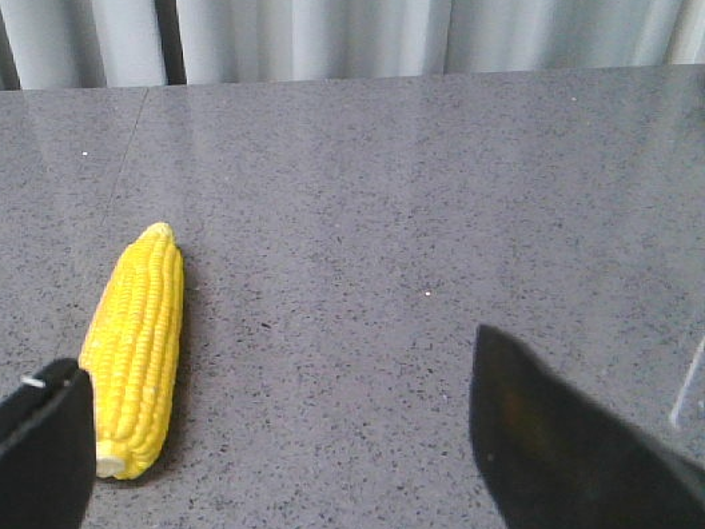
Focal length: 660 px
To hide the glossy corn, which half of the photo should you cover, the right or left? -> left
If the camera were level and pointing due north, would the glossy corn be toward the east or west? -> west
